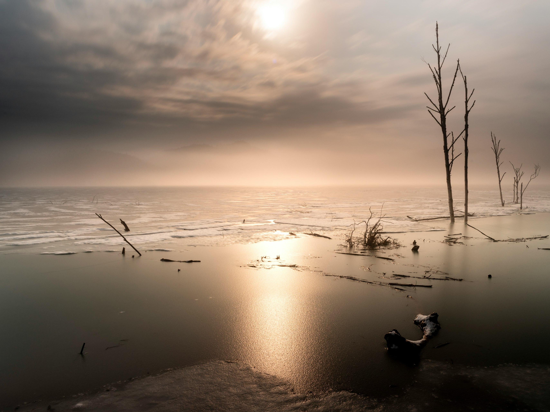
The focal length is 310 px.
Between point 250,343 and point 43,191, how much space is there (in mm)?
93334

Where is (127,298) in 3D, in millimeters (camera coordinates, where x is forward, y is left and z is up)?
(5118, 2430, -1537)

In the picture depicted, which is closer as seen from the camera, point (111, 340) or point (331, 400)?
point (331, 400)

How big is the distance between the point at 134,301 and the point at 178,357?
2067 mm

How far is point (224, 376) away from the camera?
2983 mm

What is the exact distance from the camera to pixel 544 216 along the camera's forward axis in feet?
53.7

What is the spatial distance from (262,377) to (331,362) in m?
0.72

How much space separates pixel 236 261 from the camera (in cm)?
755

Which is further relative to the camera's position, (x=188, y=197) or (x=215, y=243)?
(x=188, y=197)

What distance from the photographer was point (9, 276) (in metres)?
6.50

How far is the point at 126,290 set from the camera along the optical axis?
218 inches

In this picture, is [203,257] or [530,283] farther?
[203,257]

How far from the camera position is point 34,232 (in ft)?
40.2

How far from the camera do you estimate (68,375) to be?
10.1 feet

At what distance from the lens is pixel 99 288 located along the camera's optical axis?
18.5 feet

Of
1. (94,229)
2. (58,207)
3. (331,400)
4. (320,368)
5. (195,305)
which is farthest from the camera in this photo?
(58,207)

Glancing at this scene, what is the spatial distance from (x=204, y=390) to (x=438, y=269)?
5.56 m

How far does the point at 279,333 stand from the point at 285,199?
33.7 m

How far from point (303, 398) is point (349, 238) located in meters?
7.48

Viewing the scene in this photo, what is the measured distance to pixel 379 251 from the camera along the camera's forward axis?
8452mm

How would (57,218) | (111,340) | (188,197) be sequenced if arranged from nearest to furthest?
1. (111,340)
2. (57,218)
3. (188,197)

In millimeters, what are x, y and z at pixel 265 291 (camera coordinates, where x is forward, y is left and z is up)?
(5358, 158, -1494)

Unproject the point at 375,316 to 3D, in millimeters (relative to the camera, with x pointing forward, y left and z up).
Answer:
(4218, -1399, -1537)
